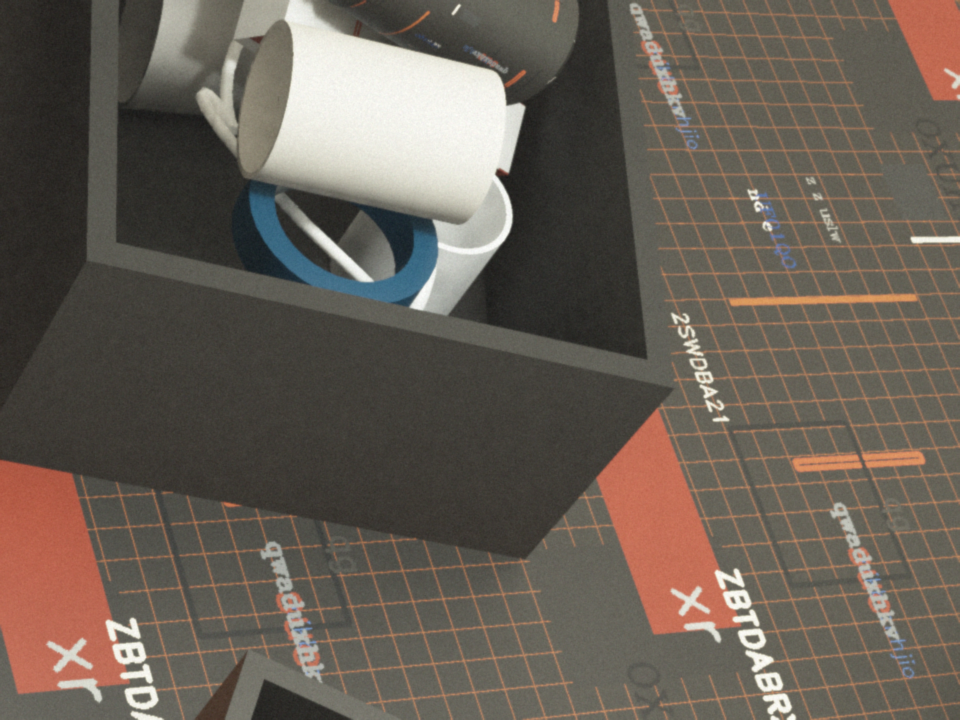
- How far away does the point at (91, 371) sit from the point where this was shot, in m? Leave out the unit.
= 1.41
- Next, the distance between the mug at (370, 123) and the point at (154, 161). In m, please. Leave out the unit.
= 0.22
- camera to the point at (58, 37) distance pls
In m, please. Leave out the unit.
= 1.48
